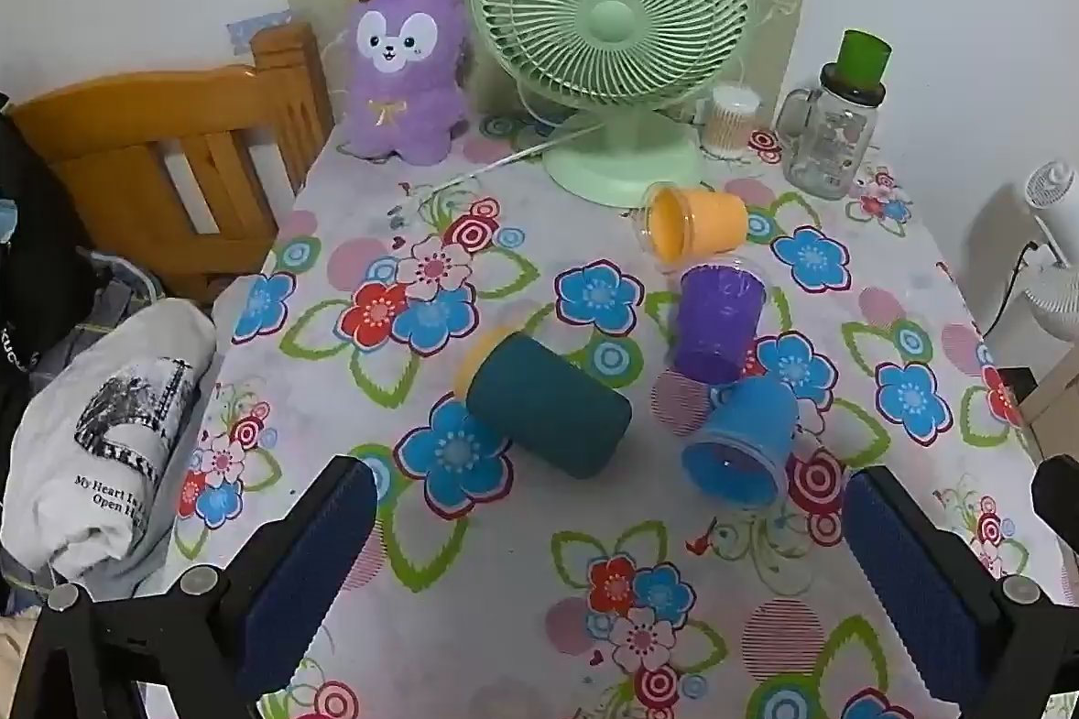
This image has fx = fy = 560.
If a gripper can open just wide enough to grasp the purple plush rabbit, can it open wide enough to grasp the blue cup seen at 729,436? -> yes
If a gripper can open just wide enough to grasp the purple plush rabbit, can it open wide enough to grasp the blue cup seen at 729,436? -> yes
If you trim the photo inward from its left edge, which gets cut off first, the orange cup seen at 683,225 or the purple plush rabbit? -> the purple plush rabbit
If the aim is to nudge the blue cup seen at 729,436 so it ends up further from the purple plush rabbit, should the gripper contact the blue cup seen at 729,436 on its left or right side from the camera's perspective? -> left
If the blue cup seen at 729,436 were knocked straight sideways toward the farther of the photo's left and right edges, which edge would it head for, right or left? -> left
